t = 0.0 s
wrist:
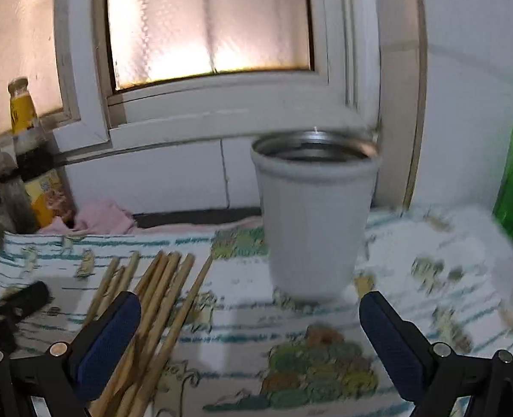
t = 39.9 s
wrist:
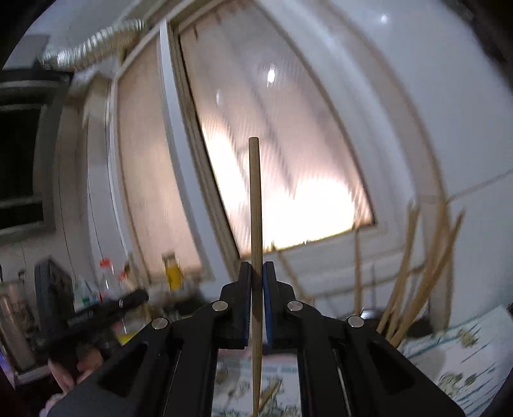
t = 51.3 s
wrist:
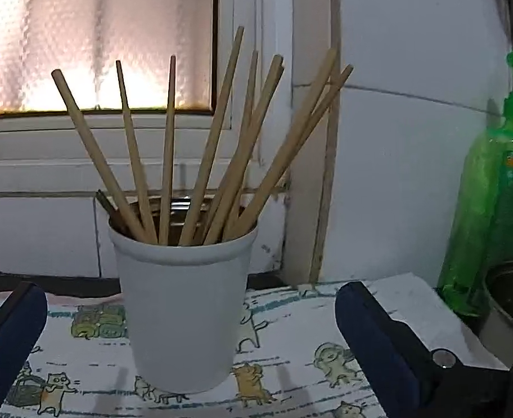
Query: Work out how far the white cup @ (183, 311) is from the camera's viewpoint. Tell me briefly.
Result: Its depth is about 177 mm.
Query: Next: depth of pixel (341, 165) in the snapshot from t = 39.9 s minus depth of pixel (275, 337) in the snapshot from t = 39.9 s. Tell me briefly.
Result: 280 mm behind.
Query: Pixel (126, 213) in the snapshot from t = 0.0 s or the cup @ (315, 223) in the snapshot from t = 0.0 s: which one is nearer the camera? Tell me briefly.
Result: Should be the cup @ (315, 223) in the snapshot from t = 0.0 s.
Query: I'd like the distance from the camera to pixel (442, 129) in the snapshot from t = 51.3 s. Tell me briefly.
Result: It's about 296 mm away.
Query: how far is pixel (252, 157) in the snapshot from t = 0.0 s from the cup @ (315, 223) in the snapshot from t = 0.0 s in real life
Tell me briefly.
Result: Estimated: 59 mm.
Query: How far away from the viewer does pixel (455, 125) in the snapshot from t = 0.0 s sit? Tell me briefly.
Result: About 211 mm.
